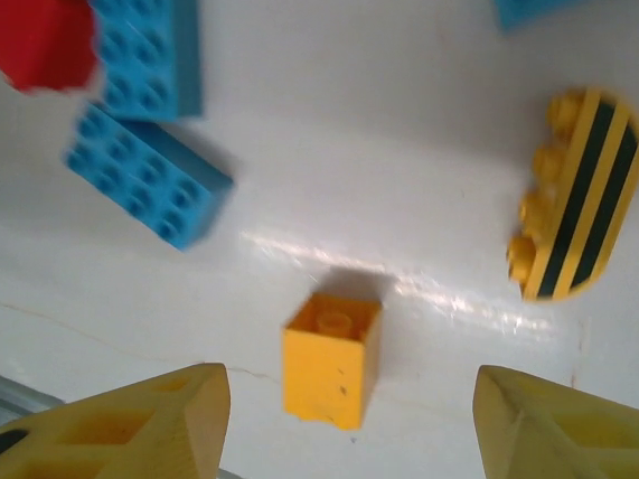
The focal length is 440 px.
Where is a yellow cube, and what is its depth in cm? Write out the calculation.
Location: (332, 358)
Endpoints: (320, 420), (338, 294)
Span in pixels = √((338 − 320)² + (420 − 294)²) = 127 px
True span ≈ 5.0 cm
Depth = focal length × true span ÷ span in pixels = 440 × 5.0 ÷ 127 = 17.3 cm
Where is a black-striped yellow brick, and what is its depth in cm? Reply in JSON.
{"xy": [578, 209], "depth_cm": 12.2}
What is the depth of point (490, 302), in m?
0.170
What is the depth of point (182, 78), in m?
0.163
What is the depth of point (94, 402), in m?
0.072
